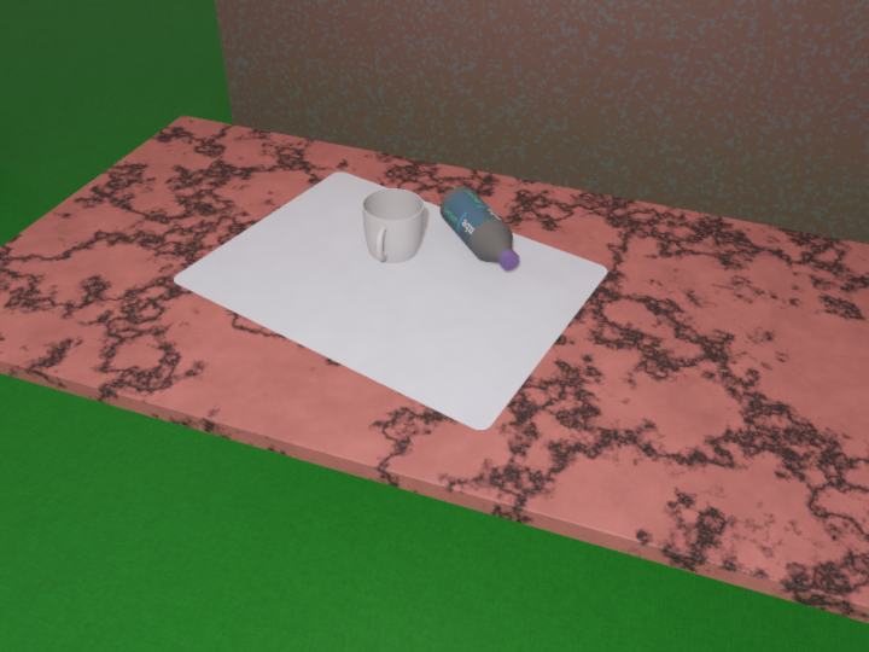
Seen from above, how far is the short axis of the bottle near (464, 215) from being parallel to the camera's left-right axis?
approx. 27°

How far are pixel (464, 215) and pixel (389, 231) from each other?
approx. 0.130 m

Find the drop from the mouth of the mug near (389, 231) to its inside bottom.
approx. 0.079 m

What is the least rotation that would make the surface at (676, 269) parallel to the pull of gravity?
approx. 90°

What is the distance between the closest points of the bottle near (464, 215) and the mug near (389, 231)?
approx. 0.052 m

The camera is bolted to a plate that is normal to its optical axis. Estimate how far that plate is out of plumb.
approx. 41°

